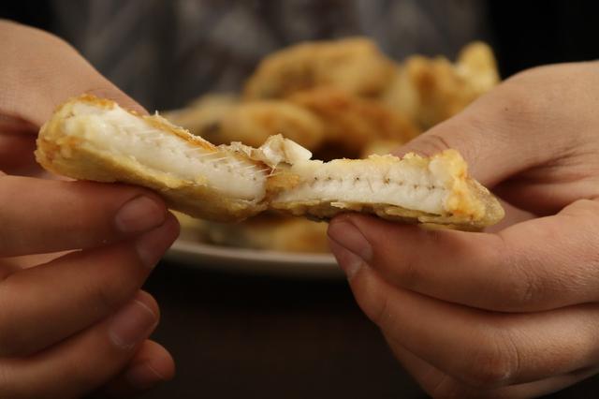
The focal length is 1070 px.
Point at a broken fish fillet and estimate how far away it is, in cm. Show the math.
Pixel: (256, 170)
Edges: (39, 140), (500, 208)
Size in pixels = √((500 − 39)² + (208 − 140)²) = 466 px
Real size ≈ 14.5 cm
Distance from the camera = focal length × real size ÷ size in pixels = 1070 × 14.5 ÷ 466 = 33.3 cm
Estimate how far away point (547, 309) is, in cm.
36.4
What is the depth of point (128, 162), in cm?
32.5
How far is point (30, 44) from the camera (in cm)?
40.6
